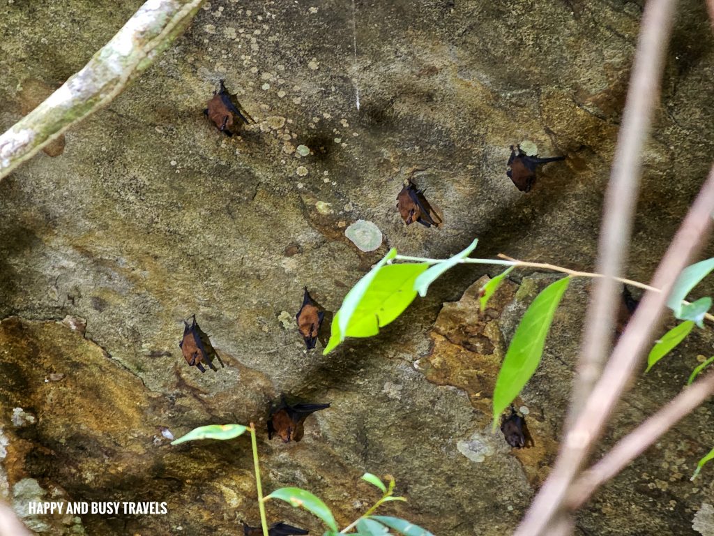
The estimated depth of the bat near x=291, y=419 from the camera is 1.07 m.
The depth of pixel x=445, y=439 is 1.09 m.
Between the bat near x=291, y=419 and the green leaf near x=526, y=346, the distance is 0.59 m.
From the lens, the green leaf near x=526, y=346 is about 0.53 m away.
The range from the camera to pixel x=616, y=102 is 0.95 m.
